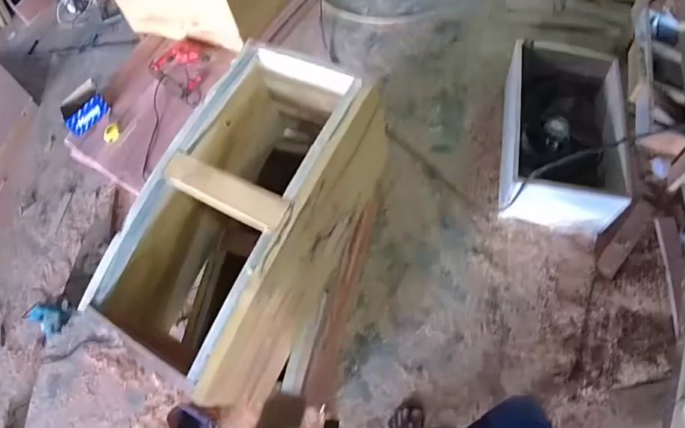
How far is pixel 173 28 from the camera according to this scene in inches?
68.99

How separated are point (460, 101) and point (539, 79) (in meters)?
0.325

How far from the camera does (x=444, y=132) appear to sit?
1626 mm

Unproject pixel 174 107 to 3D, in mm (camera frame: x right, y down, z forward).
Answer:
(-675, -413, 1709)

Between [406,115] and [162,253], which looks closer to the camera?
[162,253]

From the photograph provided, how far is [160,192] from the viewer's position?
91.3 cm

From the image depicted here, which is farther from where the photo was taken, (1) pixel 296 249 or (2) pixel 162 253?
(2) pixel 162 253

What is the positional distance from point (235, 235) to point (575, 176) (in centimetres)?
129.3

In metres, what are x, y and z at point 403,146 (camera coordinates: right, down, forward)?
(0.216, -0.239, 1.620)

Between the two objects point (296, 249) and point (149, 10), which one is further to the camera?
point (149, 10)

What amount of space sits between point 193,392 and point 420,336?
810mm

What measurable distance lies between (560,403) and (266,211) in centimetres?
104.0

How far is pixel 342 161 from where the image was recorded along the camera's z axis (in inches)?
36.01

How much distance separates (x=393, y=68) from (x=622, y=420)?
5.072ft

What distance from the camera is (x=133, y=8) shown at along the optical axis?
1736 millimetres

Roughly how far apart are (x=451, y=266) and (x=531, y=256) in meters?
0.269

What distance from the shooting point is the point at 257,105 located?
112.9 cm

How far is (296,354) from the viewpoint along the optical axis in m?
1.076

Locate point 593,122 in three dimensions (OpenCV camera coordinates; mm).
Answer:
(1018, -378, 1660)

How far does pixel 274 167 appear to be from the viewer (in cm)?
148.2

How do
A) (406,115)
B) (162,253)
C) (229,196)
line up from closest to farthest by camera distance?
1. (229,196)
2. (162,253)
3. (406,115)

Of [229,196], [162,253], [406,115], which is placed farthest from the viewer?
[406,115]

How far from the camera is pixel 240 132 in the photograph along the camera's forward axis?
110.4 centimetres
